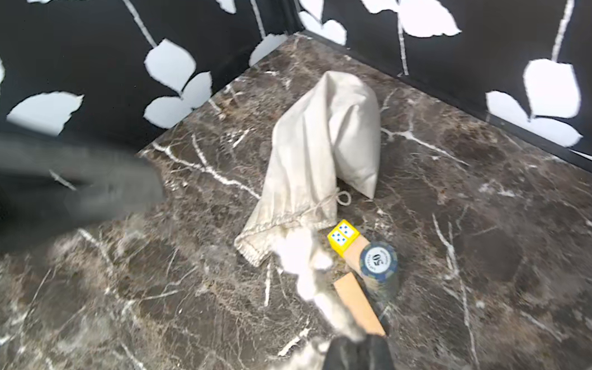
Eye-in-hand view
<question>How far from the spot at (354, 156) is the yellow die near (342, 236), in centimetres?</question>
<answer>About 9.5cm</answer>
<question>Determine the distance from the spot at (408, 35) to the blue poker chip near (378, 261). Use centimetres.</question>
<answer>About 37.0cm</answer>
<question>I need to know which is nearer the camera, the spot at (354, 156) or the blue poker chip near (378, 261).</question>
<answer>The blue poker chip near (378, 261)</answer>
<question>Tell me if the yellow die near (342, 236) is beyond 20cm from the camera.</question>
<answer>Yes</answer>
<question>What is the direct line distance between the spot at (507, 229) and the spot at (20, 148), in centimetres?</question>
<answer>About 46.2cm</answer>
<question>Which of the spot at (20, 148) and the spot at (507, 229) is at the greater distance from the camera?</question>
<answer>The spot at (507, 229)</answer>
